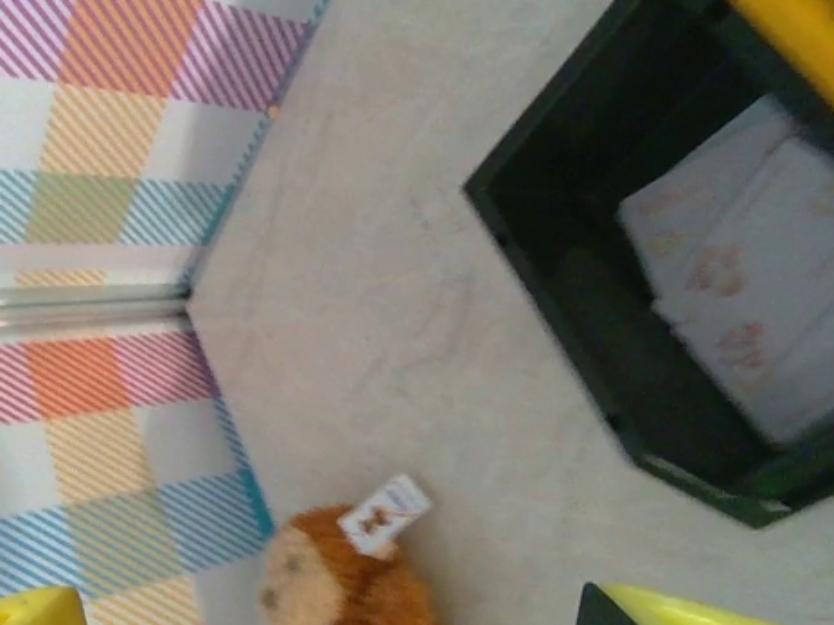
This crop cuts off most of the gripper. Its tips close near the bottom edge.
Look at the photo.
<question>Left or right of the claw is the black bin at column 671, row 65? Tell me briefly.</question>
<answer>Right, as far as I can tell.</answer>
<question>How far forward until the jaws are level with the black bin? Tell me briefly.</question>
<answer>About 23.4 cm.</answer>
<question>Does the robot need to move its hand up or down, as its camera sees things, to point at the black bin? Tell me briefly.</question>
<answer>Up, in the camera frame.</answer>
